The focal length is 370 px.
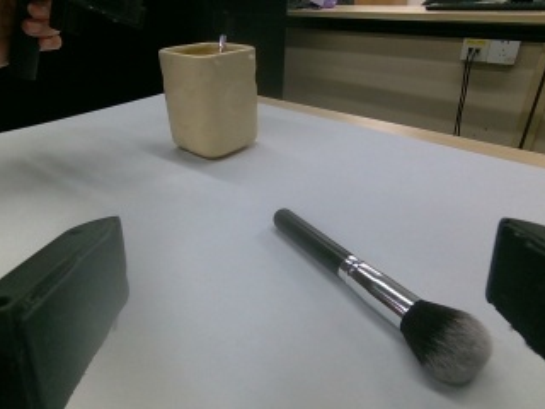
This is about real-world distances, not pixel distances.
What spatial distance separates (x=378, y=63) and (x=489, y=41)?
0.39 m

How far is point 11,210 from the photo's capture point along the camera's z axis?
0.32 meters

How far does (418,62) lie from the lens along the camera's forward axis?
137.9 cm

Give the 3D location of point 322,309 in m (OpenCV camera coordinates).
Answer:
(0.029, 0.061, 0.216)

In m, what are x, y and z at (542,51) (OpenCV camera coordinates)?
(0.849, -0.480, 1.155)

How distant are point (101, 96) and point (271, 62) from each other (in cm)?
68.7

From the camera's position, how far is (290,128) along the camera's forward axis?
0.49 meters

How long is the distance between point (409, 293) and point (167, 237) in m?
0.18

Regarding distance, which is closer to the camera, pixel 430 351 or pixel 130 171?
pixel 430 351

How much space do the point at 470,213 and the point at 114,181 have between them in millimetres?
327

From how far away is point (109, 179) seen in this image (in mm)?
371

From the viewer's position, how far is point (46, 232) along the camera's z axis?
292mm

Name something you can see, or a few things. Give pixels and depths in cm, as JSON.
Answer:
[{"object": "smooth round black handle", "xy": [309, 237], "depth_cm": 25.4}]

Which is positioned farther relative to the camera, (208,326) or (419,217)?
(419,217)

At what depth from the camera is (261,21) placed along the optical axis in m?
1.24

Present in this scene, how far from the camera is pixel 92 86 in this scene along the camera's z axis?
2.790ft

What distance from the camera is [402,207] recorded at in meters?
0.31

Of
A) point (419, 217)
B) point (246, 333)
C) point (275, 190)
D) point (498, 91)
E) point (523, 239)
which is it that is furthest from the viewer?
point (498, 91)
